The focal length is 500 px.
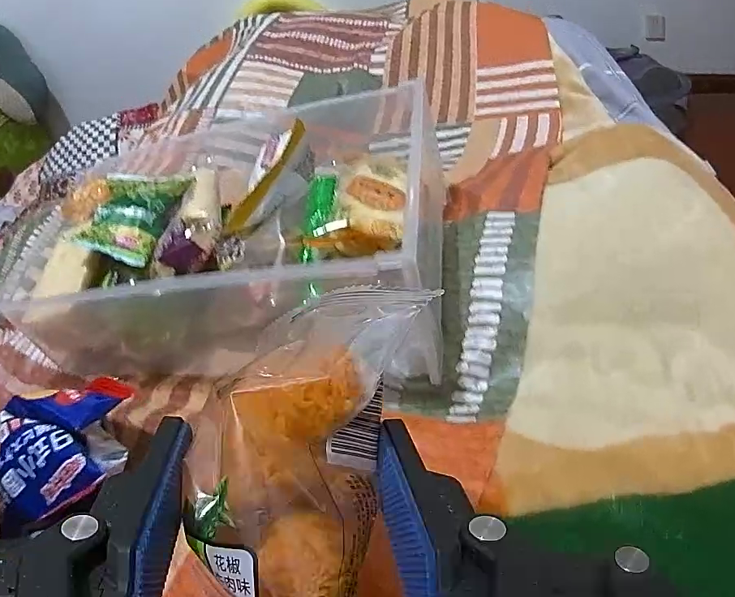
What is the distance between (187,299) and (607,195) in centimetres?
22.7

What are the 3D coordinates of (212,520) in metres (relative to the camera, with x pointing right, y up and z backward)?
(-0.030, -0.046, -0.092)

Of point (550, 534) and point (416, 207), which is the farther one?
point (416, 207)

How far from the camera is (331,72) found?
0.622 meters

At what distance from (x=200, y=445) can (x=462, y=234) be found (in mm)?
204

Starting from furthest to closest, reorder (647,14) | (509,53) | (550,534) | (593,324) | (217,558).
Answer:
1. (647,14)
2. (509,53)
3. (593,324)
4. (550,534)
5. (217,558)

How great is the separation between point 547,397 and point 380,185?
0.131 m

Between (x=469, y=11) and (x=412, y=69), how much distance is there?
14.5 cm

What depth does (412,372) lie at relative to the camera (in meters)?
0.231

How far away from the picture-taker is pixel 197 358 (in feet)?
0.809

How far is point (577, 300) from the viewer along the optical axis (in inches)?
9.01

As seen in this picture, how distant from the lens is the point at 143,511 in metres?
0.075

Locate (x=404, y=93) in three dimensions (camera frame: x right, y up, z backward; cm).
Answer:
(2.5, 12.2, -28.4)

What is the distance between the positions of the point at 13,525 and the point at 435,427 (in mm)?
186

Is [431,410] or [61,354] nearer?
[431,410]

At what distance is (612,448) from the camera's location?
0.180 metres

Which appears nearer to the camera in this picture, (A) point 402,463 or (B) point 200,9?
(A) point 402,463

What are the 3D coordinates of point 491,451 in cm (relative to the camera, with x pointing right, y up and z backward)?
(5.2, -6.1, -19.4)

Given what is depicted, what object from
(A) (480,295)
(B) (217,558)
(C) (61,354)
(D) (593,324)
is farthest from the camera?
(C) (61,354)

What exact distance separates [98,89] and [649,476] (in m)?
1.901

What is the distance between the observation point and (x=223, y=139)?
318 mm

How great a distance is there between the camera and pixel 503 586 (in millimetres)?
64

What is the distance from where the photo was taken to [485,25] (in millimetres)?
601
